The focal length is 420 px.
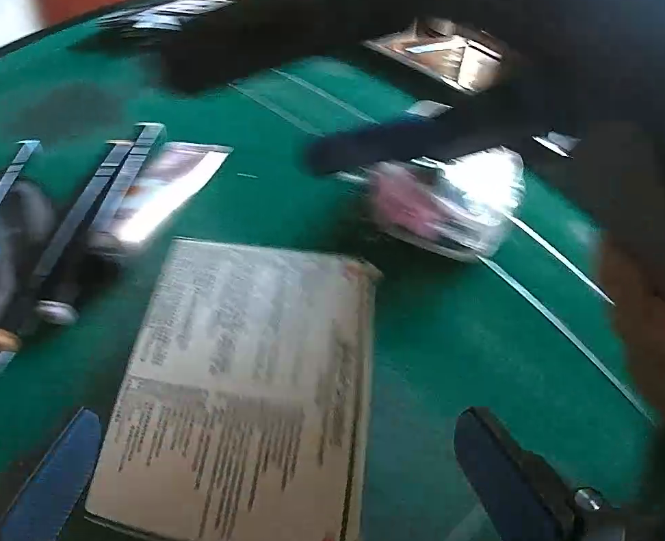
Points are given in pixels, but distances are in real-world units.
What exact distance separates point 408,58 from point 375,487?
1.136 ft

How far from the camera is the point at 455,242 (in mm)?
193

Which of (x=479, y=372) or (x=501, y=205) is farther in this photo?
(x=501, y=205)

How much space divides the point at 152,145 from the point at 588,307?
267 mm

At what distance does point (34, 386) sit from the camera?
0.14 meters

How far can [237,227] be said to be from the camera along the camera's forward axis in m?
0.20

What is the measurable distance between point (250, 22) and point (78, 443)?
10.3cm

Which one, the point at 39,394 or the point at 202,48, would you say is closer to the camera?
the point at 202,48

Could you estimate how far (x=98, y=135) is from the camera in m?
0.25

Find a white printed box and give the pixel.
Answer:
(254, 401)

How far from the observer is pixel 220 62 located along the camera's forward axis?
6.7 centimetres

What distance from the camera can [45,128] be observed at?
0.26 metres

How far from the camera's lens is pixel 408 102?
1.012ft

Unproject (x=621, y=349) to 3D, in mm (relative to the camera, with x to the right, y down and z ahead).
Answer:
(156, 39, 183)

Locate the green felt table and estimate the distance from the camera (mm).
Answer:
(453, 346), 175 mm

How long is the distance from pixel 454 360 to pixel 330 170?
0.311ft

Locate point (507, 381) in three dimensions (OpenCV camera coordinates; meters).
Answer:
(0.077, 0.046, 0.166)

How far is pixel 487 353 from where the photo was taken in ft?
0.57
